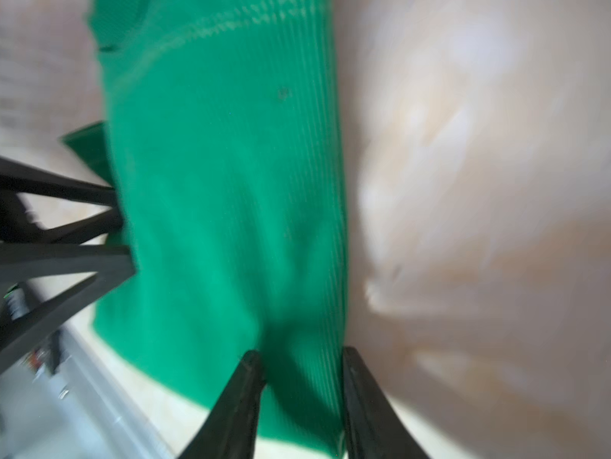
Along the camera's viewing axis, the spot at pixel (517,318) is 80 mm out.
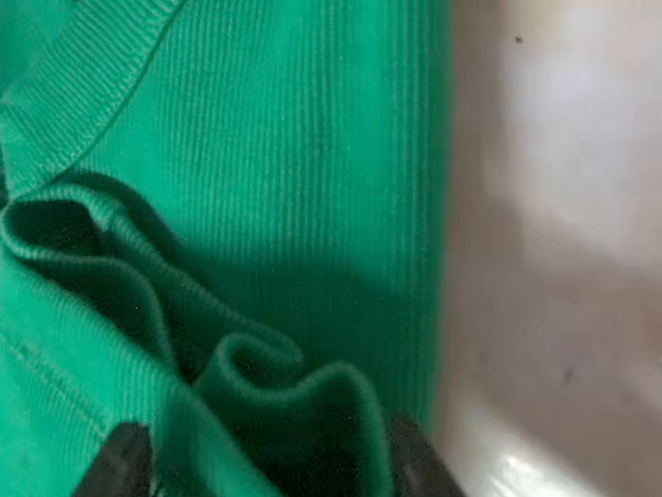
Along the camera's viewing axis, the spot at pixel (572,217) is 111 mm out.
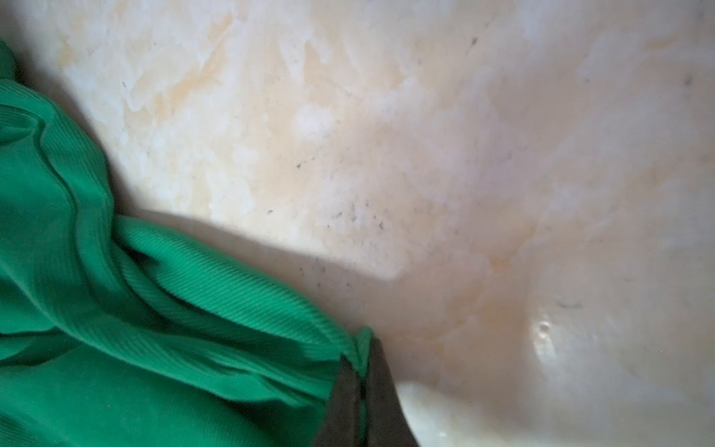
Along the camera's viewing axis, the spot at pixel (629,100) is 65 mm out.
